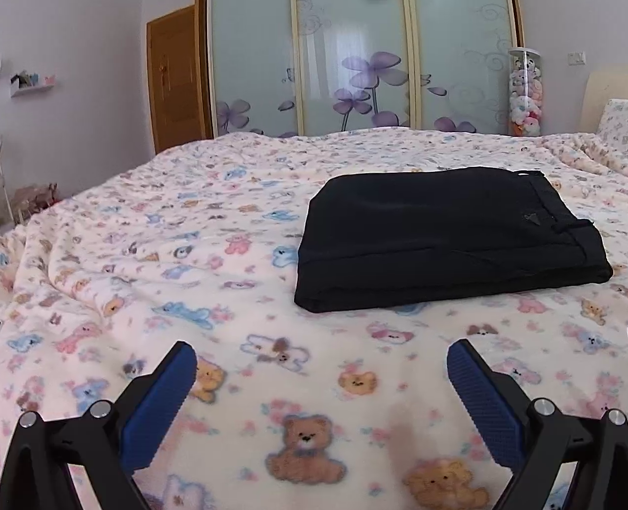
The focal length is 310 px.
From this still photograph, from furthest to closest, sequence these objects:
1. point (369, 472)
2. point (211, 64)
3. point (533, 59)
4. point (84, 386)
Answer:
1. point (211, 64)
2. point (533, 59)
3. point (84, 386)
4. point (369, 472)

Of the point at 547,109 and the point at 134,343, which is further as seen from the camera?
the point at 547,109

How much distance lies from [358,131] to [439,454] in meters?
1.275

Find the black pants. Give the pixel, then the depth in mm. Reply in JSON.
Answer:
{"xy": [448, 238], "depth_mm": 234}

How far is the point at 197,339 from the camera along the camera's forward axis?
0.180m

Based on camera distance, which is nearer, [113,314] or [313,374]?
[313,374]

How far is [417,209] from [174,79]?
3.328m

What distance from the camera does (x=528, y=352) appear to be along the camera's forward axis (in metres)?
0.146

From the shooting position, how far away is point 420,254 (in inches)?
8.73

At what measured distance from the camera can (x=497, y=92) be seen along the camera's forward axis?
1.746 metres

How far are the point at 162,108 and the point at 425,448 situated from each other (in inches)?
140.89

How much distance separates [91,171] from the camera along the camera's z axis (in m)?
2.125

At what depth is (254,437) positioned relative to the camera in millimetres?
120

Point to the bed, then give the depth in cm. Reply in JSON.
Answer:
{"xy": [126, 258], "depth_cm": 33.3}

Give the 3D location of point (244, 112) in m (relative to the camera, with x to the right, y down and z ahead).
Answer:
(-0.551, -1.125, 2.179)

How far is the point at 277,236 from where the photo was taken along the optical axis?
0.323 meters

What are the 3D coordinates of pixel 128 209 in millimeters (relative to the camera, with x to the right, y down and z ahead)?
(-356, -88, 499)

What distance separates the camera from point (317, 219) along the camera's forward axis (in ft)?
0.920

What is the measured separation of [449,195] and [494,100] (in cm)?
220.5
